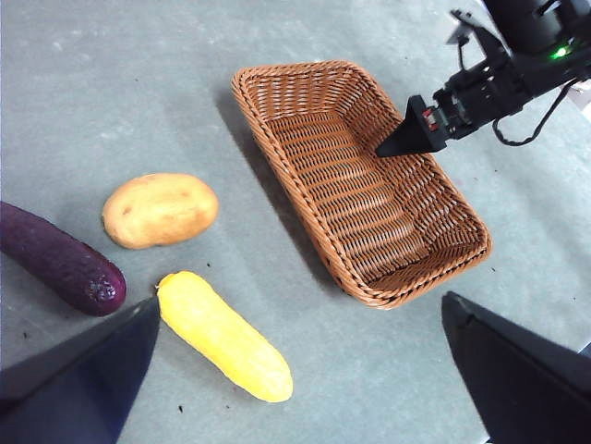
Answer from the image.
> Where is the corn cob seen at <223, 335> left-right relative to the gripper fingers, and how far?
Left 6.0 cm.
> How far is the purple vegetable seen at <61, 262> in front of your fingers, counting only the gripper's forward direction?
16.4 cm.
> Measure how far the potato seen at <161, 211> is from the gripper's fingertips.
24.6 cm.
> How deep is the corn cob seen at <223, 335> relative to the fingertips, in the gripper's pointing direction?
15.7 cm.
> What is the up/down distance the TCP must travel in the tool frame to align with the corn cob seen at <223, 335>?
Down 12.2 cm.
> Which way should I jog the tool to line it up with the purple vegetable seen at <61, 262>, left or right?
Left.
